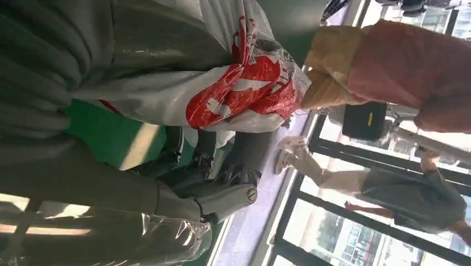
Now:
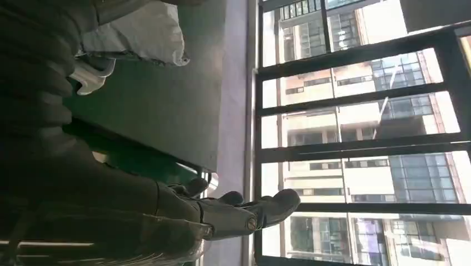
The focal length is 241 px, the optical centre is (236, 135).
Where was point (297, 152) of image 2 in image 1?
[355, 150]
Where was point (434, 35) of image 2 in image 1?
out of view
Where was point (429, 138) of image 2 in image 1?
out of view
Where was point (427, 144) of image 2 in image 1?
out of view
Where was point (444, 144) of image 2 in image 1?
out of view
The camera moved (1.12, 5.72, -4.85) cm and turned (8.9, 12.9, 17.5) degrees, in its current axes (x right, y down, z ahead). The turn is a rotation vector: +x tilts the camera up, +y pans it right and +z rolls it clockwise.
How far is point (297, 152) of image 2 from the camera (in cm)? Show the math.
Match in image 1: (355, 150)
Lens distortion: small
Corrected for the turn = (355, 150) rotated by (-8.9, -12.9, -17.5) degrees = (299, 159)
Shift in y = 159 − 152 = 7 px, too small to triangulate
Depth ≈ 246.6 cm
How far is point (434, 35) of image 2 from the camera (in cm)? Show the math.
Match in image 1: out of view, so can't triangulate
Depth ≈ 225.6 cm
